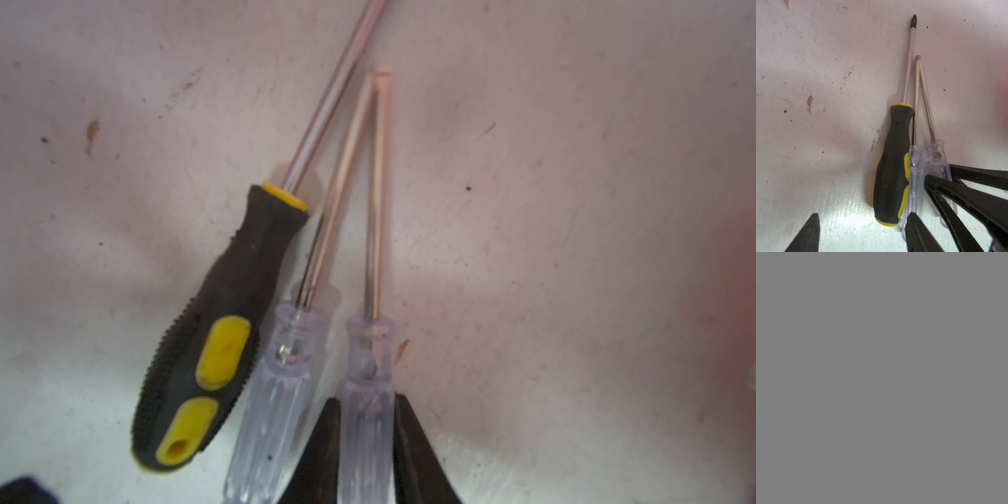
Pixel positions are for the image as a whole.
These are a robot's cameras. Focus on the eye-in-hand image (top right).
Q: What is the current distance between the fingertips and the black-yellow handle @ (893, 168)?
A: Approximately 1.7 in.
